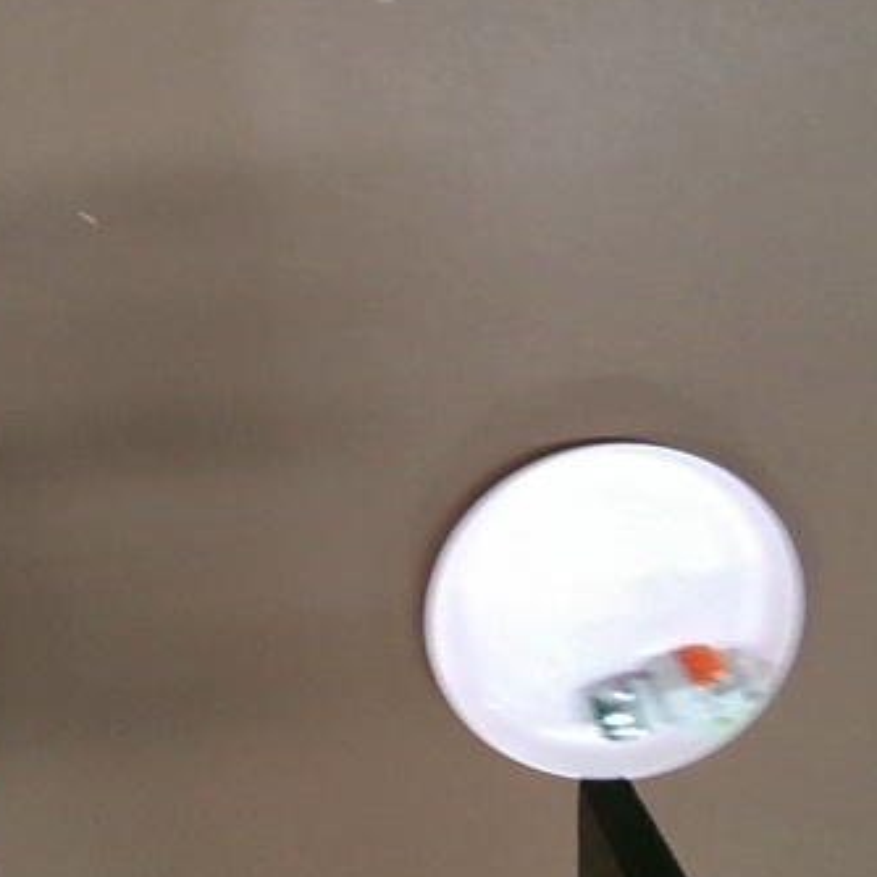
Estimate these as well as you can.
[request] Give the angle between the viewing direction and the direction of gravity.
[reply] ~17°.
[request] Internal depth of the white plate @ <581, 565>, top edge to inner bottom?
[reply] ~0.012 metres.
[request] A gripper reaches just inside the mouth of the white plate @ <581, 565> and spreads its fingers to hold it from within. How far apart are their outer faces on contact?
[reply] ~0.176 metres.
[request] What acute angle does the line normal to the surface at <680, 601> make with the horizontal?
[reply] ~89°.
